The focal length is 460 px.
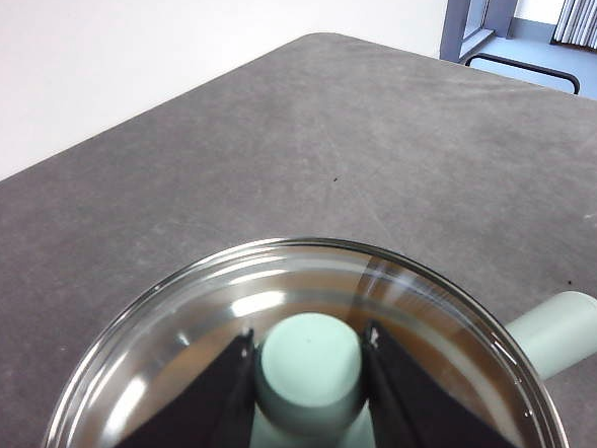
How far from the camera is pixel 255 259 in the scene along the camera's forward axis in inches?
7.66

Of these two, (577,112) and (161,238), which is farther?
(577,112)

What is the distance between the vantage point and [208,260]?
0.622ft

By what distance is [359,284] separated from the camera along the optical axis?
190mm

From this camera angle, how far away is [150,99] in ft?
2.043

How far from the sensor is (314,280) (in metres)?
0.194

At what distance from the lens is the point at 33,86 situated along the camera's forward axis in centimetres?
49.5

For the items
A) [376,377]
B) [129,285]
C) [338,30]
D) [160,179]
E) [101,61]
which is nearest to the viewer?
[376,377]

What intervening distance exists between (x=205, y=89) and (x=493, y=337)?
1.951ft

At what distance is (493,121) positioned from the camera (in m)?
0.593

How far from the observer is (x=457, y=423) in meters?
0.075

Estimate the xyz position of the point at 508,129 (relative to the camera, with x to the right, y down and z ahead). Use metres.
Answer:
(0.264, -0.119, 0.577)

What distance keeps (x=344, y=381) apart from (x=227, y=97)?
1.945 ft

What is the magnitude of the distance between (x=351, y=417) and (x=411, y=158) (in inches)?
17.94

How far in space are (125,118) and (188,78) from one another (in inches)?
4.41

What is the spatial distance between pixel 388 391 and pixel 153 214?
1.350ft

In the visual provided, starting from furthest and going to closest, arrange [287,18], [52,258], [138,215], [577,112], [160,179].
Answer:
[287,18], [577,112], [160,179], [138,215], [52,258]

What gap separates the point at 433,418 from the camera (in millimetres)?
76

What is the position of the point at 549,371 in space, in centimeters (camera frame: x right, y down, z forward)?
(11.8, 6.9, 21.3)

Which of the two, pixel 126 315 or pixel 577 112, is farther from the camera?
pixel 577 112

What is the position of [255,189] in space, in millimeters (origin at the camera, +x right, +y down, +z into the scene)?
(-45, -37, 493)

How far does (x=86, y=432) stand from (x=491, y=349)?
0.139 meters

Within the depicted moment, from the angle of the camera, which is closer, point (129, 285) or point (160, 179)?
point (129, 285)
